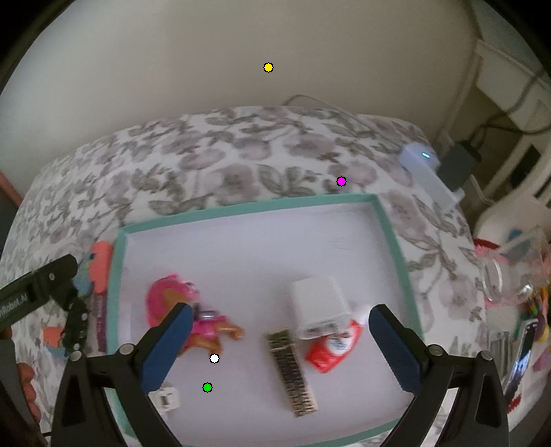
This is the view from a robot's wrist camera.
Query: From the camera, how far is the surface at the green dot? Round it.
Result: Looks like 15 cm.
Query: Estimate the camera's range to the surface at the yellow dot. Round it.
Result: Approximately 30 cm.
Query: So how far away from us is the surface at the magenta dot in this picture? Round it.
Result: The surface at the magenta dot sits about 25 cm away.
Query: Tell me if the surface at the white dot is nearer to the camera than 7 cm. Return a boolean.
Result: false
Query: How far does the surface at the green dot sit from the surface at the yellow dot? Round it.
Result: Estimated: 49 cm.
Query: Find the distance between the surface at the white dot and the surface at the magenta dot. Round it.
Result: Approximately 24 cm.
